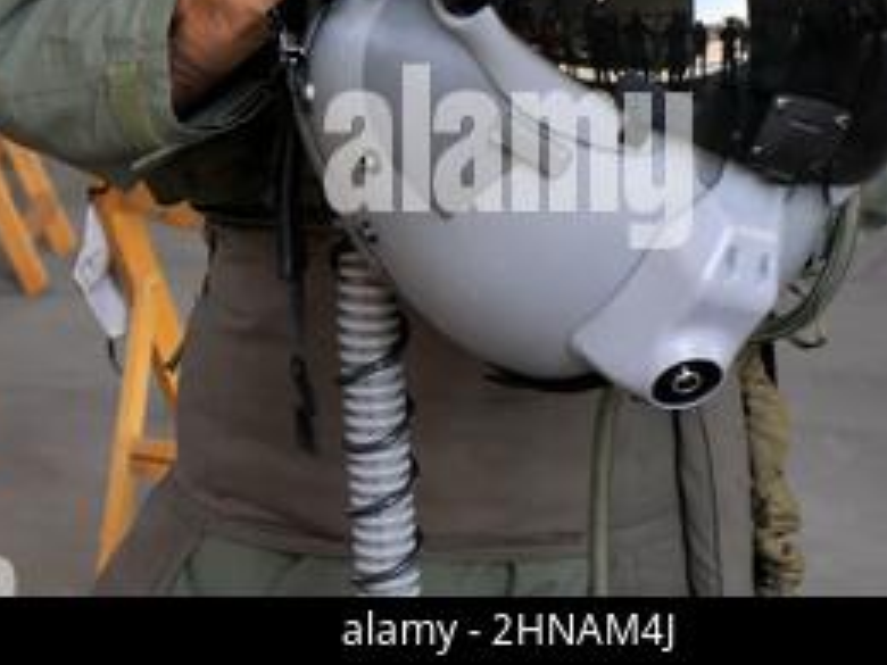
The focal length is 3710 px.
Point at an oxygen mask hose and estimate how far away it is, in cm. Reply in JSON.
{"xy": [376, 431], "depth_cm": 213.0}
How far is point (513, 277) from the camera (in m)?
1.92
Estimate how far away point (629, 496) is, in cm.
233.4
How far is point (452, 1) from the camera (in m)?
1.90
